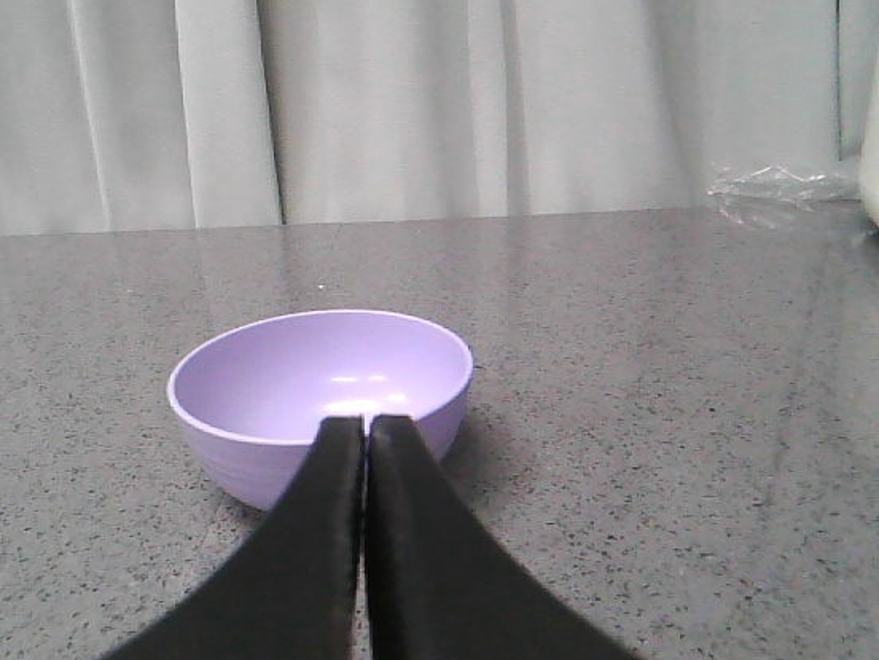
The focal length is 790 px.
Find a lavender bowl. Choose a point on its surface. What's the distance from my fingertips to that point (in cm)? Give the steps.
Where the fingertips would meet: pixel (366, 474), depth ≈ 12.0 cm
Lavender bowl: pixel (250, 396), depth ≈ 38.4 cm
Forward = object depth - fingertip depth = 38.4 - 12.0 = 26.4 cm
Right of the fingertips ≈ -5.6 cm
Down from the fingertips ≈ 2.8 cm
Distance = sqrt(forward^2 + right^2 + down^2) = sqrt(26.4^2 + (-5.6)^2 + 2.8^2) = 27.1 cm
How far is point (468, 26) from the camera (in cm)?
76.6
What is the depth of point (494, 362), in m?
0.470
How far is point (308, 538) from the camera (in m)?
0.082
